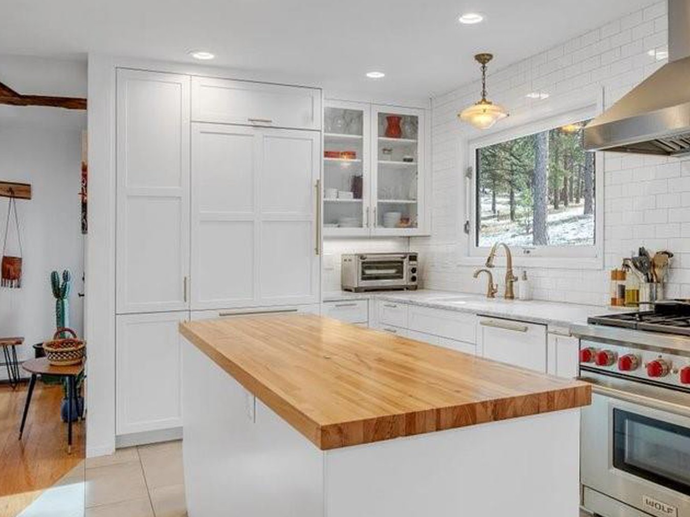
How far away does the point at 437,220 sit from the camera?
5.49 m

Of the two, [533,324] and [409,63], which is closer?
[533,324]

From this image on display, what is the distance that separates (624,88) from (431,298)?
2026 mm

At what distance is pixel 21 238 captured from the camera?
263 inches

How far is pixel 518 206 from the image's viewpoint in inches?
181

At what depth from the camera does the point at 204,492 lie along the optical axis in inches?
105

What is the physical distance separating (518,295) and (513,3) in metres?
1.97

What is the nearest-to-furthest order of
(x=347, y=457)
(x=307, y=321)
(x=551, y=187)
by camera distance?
(x=347, y=457)
(x=307, y=321)
(x=551, y=187)

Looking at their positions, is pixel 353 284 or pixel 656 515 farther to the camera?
pixel 353 284

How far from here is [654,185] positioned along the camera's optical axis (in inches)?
131

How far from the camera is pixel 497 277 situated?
4724 mm

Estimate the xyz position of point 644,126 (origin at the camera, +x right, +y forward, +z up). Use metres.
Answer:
(1.28, 2.65, 0.56)

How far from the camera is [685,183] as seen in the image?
10.3 ft

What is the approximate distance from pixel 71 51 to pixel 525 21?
287 cm

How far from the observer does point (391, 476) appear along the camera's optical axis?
1331mm

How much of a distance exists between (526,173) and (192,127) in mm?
2356

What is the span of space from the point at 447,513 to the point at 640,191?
2638mm

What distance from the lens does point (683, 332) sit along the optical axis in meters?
2.43

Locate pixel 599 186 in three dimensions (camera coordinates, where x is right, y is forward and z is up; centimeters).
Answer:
(152, 370, 42)

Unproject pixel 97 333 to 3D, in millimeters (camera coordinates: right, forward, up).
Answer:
(-1577, 4343, -483)

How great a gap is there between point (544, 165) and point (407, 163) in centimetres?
152

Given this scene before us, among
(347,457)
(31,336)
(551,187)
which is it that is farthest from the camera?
(31,336)

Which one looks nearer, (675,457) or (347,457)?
(347,457)
